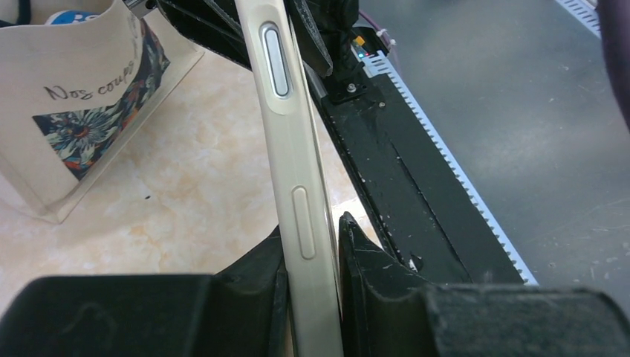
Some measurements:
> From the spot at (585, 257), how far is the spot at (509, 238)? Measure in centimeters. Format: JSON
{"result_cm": 8}
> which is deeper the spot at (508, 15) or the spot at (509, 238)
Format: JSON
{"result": "spot at (508, 15)"}
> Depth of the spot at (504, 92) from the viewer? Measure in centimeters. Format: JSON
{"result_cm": 48}
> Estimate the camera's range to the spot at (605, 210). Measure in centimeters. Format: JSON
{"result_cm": 39}
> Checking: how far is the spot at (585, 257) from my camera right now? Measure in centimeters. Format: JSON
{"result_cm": 37}
